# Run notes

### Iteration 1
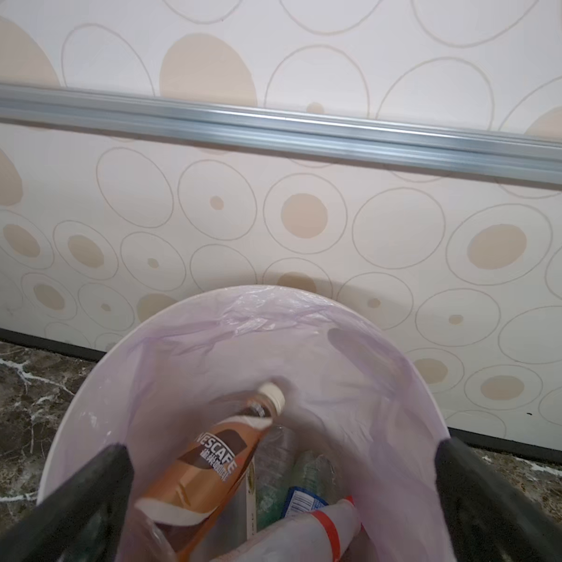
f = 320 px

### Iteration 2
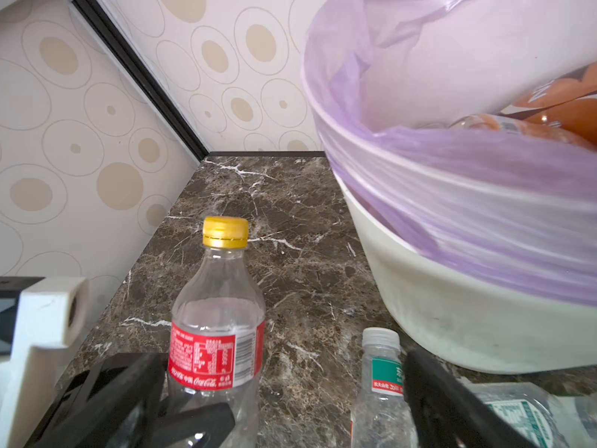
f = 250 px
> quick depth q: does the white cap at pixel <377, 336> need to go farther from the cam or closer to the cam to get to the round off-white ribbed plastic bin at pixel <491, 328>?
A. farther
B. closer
B
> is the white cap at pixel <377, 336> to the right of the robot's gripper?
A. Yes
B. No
A
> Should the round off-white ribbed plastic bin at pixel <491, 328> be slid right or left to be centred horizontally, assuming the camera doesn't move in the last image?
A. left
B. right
A
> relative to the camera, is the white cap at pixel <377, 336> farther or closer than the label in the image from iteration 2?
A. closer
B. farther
B
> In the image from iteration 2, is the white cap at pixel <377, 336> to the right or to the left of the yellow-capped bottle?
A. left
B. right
B
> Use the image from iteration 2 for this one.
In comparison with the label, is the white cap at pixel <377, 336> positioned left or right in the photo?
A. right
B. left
A
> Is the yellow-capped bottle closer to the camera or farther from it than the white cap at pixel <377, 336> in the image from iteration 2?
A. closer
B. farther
A
